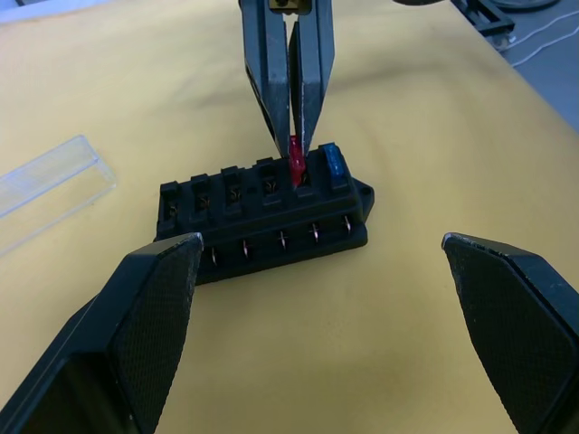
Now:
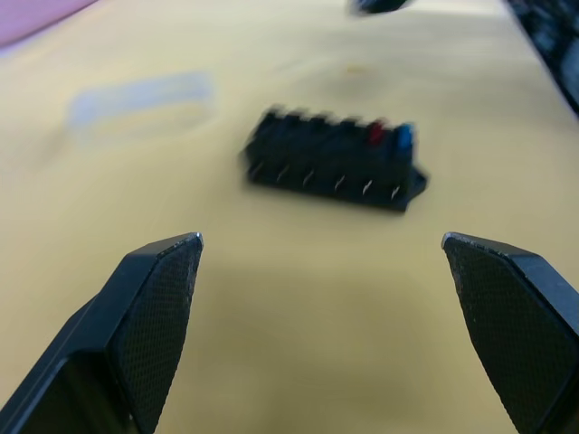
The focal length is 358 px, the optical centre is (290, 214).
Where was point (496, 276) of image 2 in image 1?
on the gripper
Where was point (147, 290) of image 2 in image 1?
on the gripper
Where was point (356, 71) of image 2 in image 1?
hidden
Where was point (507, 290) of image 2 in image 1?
on the gripper
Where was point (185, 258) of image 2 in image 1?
on the gripper
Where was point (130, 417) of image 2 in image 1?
on the gripper
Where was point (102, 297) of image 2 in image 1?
on the gripper
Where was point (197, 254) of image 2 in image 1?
on the gripper
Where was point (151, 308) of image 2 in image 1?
on the gripper
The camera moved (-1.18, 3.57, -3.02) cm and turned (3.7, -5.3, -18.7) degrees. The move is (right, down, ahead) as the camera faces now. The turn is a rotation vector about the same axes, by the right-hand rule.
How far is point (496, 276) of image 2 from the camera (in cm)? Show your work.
Same point in image 1: it moves with the camera, so can't triangulate
Estimated depth: about 7.7 cm
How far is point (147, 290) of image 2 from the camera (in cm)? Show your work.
Same point in image 1: it moves with the camera, so can't triangulate
Estimated depth: about 6.6 cm
